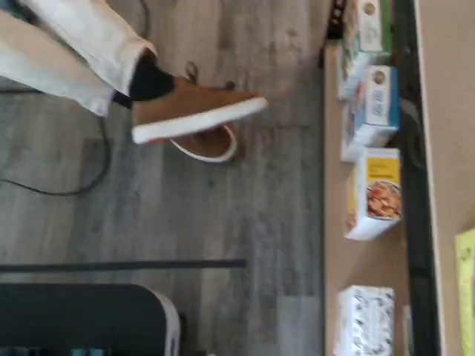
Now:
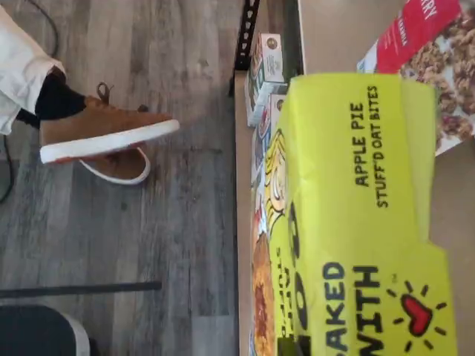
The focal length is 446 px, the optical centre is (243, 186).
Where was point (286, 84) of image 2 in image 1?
[385, 54]
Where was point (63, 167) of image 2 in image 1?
[154, 146]
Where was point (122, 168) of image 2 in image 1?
[210, 147]
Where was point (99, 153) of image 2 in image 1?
[187, 132]
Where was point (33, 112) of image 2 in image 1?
[125, 93]
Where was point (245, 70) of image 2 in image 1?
[337, 39]
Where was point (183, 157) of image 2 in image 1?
[269, 134]
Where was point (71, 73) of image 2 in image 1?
[161, 53]
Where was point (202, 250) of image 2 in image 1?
[288, 230]
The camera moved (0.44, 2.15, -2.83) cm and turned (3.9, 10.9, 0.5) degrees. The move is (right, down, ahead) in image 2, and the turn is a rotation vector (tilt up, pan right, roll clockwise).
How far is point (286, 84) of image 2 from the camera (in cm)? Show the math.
Match in image 1: (385, 54)
Lens distortion: small
Without the rotation = (385, 54) rotated by (-3.9, -10.9, -0.5) degrees = (293, 90)
Parallax in x = 293 - 286 = 7 px, too small to triangulate
Depth by eye ~ 94.9 cm
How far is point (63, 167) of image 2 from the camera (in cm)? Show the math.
Match in image 1: (154, 146)
Lens distortion: small
Without the rotation = (154, 146) rotated by (-3.9, -10.9, -0.5) degrees = (61, 176)
Parallax in y = 176 - 167 = 9 px, too small to triangulate
Depth by eye ~ 113.0 cm
